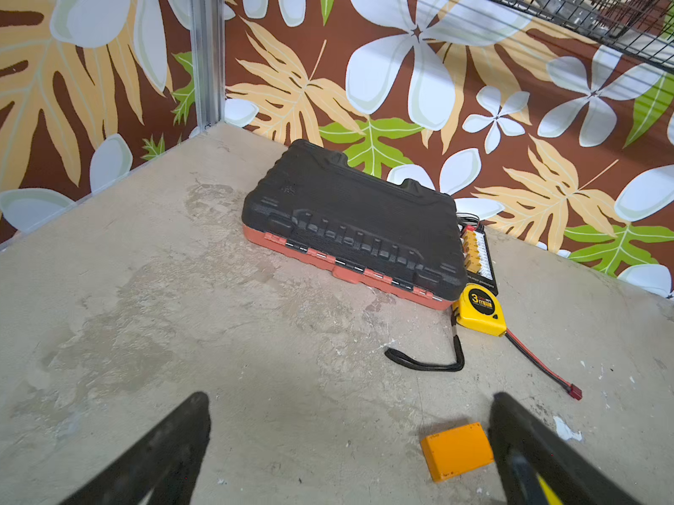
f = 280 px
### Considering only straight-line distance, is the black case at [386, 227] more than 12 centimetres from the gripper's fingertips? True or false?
true

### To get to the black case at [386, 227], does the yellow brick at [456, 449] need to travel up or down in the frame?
up

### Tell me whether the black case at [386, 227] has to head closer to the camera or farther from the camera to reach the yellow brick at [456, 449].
closer

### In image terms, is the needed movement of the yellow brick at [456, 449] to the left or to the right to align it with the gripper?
left

